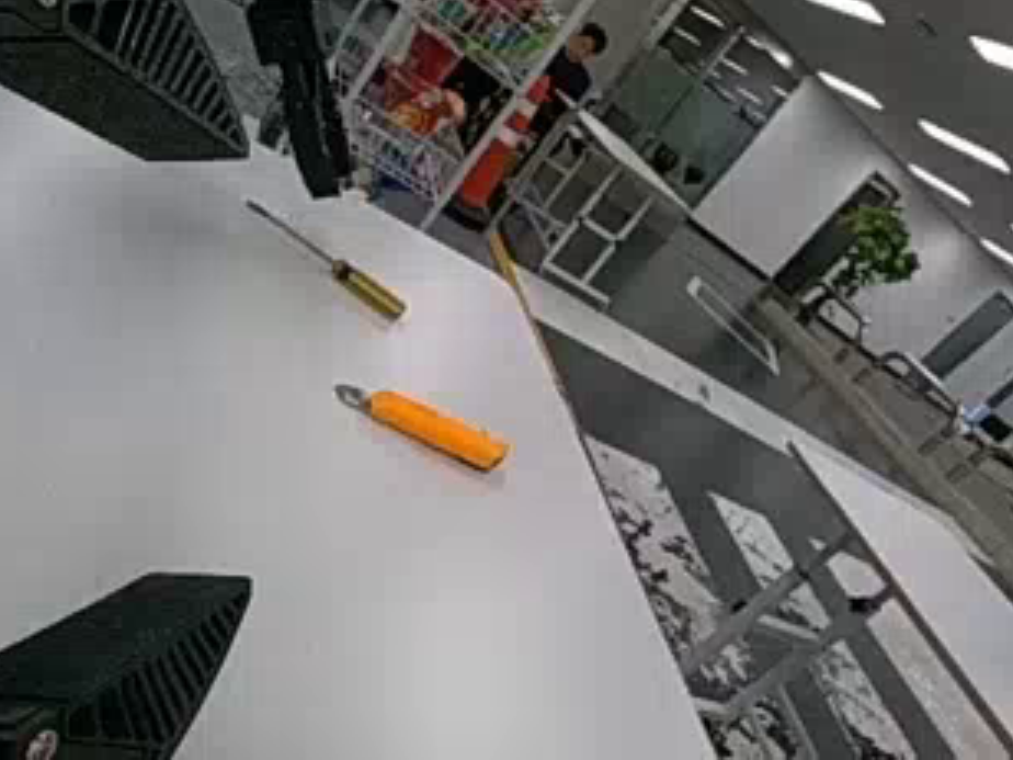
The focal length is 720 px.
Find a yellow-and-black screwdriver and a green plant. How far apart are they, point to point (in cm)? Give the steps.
Yellow-and-black screwdriver: at (373, 294), depth ≈ 69.1 cm
Green plant: at (883, 261), depth ≈ 704.9 cm
Difference across the image ≈ 390.0 cm
Depth difference = 704.9 - 69.1 = 635.8 cm
Total distance = √(difference across the image² + depth difference²) = √(390.0² + 635.8²) = 745.9 cm
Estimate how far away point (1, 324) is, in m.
0.40
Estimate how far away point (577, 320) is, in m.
3.61
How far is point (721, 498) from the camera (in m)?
3.00
